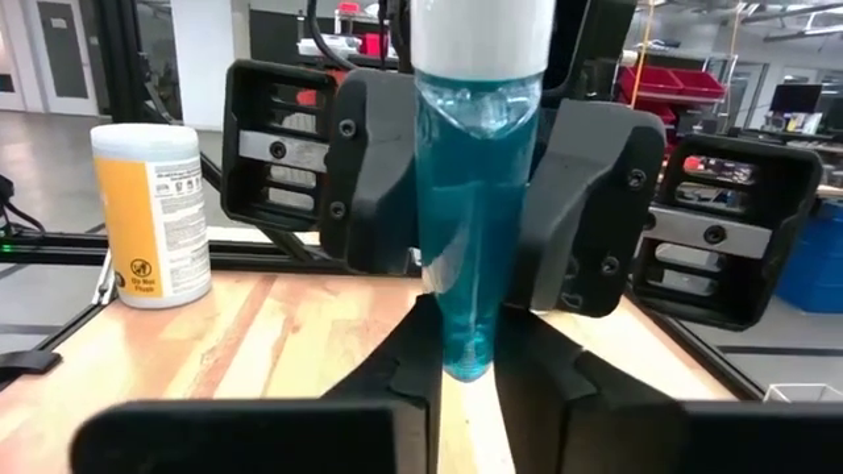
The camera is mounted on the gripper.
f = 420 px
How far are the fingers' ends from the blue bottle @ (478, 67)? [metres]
Approx. 0.061 metres.
